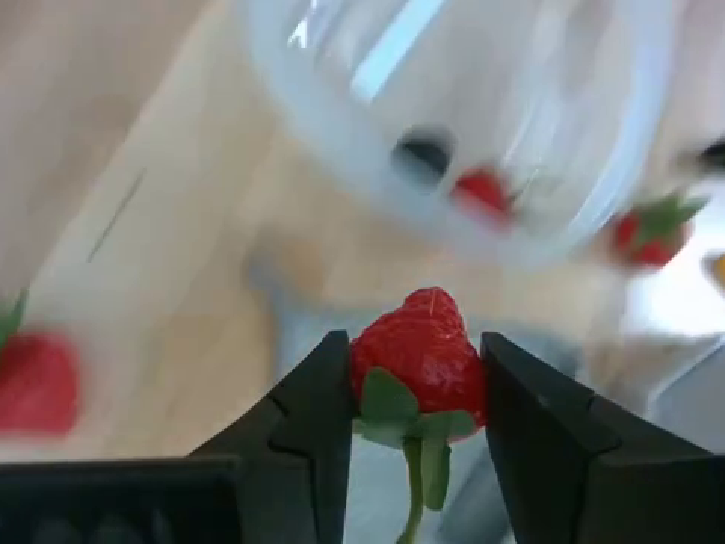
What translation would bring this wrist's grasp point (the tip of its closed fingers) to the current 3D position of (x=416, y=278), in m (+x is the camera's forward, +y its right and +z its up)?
(0.102, 0.008, 0.015)

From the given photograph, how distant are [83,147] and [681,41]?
333 millimetres

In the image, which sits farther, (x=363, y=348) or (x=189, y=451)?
(x=189, y=451)

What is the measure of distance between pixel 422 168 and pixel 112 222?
0.113 meters

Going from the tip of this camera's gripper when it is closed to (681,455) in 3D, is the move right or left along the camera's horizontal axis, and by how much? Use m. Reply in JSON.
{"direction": "right", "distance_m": 0.024}

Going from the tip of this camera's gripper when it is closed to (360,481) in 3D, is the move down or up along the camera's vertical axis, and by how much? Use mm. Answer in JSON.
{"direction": "down", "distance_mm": 62}

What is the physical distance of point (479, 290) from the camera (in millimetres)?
221

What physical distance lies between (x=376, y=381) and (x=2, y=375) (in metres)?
0.110

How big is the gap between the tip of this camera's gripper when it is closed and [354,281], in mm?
95

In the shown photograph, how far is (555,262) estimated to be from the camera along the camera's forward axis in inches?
9.39

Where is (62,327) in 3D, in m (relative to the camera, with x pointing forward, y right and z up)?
(0.163, -0.098, -0.018)

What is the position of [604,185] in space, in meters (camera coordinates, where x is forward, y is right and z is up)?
(0.199, 0.100, 0.036)

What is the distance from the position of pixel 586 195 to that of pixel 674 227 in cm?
6.9

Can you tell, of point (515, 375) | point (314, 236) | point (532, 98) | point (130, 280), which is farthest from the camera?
point (532, 98)

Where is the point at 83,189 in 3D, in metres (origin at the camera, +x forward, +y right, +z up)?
(0.170, -0.095, 0.028)

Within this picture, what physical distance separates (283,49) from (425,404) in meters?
0.163

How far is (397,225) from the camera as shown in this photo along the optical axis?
0.690ft

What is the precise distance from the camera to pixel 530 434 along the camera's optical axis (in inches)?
3.08

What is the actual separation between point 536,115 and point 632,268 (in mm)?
96

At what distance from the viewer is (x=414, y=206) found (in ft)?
0.560

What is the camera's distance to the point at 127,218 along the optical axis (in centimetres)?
17.4

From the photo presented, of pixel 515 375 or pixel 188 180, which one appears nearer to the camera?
pixel 515 375

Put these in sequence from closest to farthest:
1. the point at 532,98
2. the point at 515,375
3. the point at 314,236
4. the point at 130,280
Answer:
the point at 515,375 < the point at 130,280 < the point at 314,236 < the point at 532,98

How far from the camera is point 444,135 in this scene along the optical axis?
0.221m

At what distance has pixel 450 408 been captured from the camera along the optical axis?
90 mm

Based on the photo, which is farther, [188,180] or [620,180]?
[620,180]

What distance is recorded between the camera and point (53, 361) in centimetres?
14.4
